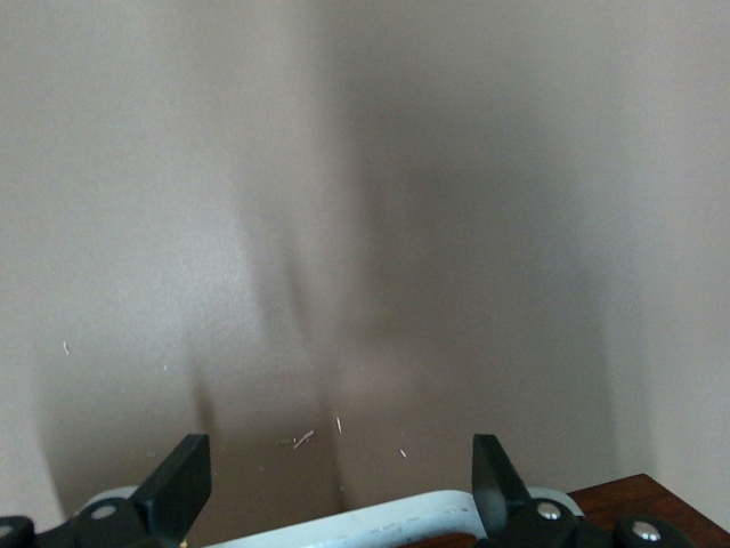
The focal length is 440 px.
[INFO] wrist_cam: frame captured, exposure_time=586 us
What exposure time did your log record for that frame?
586 us
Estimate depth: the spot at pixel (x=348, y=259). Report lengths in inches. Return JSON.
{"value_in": 10.7}
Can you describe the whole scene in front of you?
Most of the view is a smooth, greyish-beige surface with blurry shadows and light patches, and a few small pale flecks are scattered across its lower part. Along the bottom edge are two black gripper jaws with a white bar running between them. A piece of dark reddish-brown wood shows at the lower right.
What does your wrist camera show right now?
It shows a plain greyish-beige surface with soft shadows and a few pale flecks, with black gripper jaws, a curved white bar and some dark reddish-brown wood at the bottom.
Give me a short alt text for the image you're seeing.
Black gripper jaws and a white bar in front of a shadowy, greyish-beige surface.
